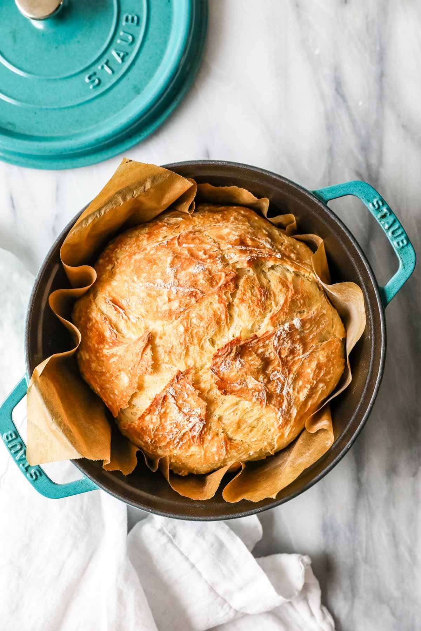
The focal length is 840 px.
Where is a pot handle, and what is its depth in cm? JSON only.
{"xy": [385, 224], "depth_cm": 56.4}
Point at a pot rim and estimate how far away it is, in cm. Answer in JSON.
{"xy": [373, 394], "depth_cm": 55.7}
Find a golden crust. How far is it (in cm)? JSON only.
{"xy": [209, 337], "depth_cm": 55.3}
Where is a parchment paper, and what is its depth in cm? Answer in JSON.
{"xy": [89, 416], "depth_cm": 58.0}
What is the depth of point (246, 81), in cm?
65.8
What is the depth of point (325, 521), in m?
0.683
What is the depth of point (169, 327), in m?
0.553
